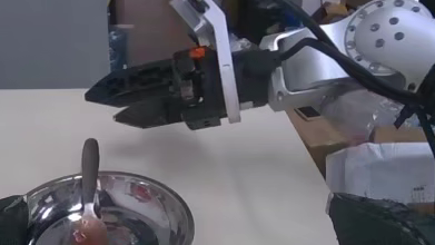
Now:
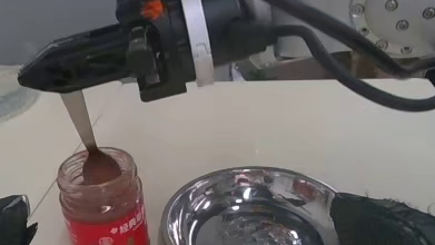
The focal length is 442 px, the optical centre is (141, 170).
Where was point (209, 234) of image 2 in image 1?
[49, 243]
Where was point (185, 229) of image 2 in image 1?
[24, 241]
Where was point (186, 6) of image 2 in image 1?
moved
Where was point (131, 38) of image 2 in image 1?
moved
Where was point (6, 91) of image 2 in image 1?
out of view
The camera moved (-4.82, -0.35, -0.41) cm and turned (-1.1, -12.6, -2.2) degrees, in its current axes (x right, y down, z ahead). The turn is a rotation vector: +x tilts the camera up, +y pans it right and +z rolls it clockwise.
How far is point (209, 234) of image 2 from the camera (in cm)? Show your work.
Same point in image 1: (49, 243)
Lens distortion: small
With the camera's turn undone = (49, 243) rotated by (1.1, 12.6, 2.2) degrees = (145, 231)
Disparity in x = 145 - 209 = -64 px
Pixels from centre = 145 - 141 = 4 px
Depth = (focal length * move right - pixels from centre * move ahead) / disparity = (442 * (-4.82) - 4 * (-0.41)) / (-64) = (-2130.44 - (-1.64)) / (-64) = -2128.8 / (-64) = 33.3 cm
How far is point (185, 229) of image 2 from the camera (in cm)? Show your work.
Same point in image 1: (24, 241)
Lens distortion: small
With the camera's turn undone = (24, 241) rotated by (1.1, 12.6, 2.2) degrees = (122, 228)
Disparity in x = 122 - 185 = -63 px
Pixels from centre = 122 - 141 = -19 px
Depth = (focal length * move right - pixels from centre * move ahead) / disparity = (442 * (-4.82) - (-19) * (-0.41)) / (-63) = (-2130.44 - 7.79) / (-63) = -2138.23 / (-63) = 33.9 cm
